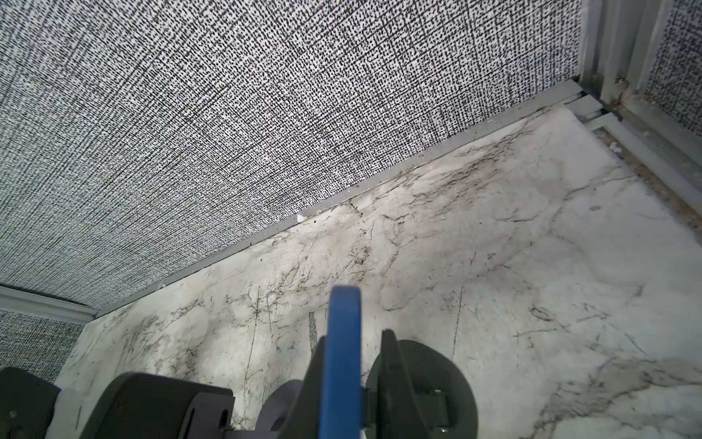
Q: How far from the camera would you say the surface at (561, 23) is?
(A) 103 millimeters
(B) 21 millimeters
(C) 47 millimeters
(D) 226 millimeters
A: (D)
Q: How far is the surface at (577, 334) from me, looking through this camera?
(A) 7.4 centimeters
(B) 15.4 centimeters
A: (B)
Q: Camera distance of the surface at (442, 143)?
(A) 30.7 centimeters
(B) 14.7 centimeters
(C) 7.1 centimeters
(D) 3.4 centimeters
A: (A)
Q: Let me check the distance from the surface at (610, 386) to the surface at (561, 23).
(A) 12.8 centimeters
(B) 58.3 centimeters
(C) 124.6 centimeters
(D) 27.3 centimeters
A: (D)
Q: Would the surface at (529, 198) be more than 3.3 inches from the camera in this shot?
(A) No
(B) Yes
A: (B)
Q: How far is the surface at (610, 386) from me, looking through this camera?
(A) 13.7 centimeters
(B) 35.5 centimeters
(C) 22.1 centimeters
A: (A)
